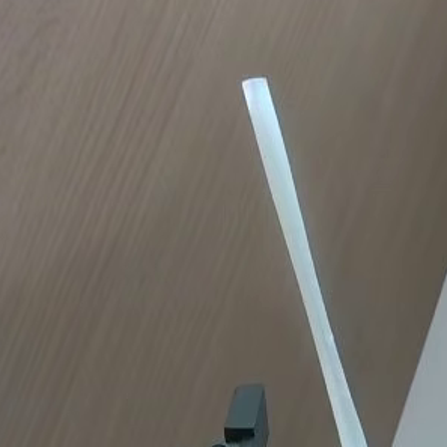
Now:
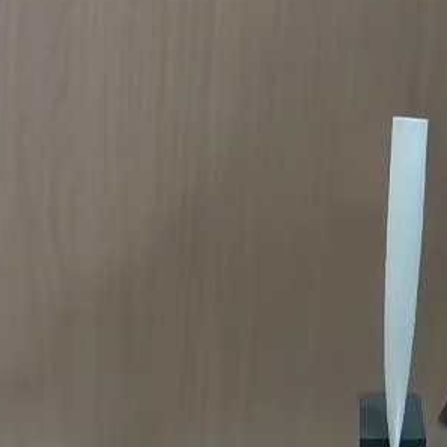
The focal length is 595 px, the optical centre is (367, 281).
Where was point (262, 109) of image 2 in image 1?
[203, 181]
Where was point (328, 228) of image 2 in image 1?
[233, 315]
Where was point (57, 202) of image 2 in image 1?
out of view
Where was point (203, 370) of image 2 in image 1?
[61, 431]
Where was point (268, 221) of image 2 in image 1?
[177, 291]
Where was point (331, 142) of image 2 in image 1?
[258, 233]
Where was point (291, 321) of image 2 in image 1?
[170, 401]
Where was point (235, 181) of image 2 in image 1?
[157, 240]
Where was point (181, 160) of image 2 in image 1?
[110, 202]
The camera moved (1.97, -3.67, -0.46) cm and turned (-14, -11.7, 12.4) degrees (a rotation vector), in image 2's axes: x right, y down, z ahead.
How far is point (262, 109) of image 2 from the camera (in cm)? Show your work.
In image 1: (203, 181)
Lens distortion: small
With the camera's turn undone = (203, 181) rotated by (14, 11.7, -12.4) degrees = (288, 57)
Shift in y = 57 − 109 = -52 px
Pixels from centre = 57 − 281 = -224 px
Depth = (focal length × move down − pixels from centre × move ahead) / shift = (595 × (-3.67) − (-224) × (-0.46)) / (-52) = (-2183.65 − 103.04) / (-52) = -2286.69 / (-52) = 44.0 cm
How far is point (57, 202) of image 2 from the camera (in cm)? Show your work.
In image 1: out of view, so can't triangulate
Depth ≈ 34.4 cm
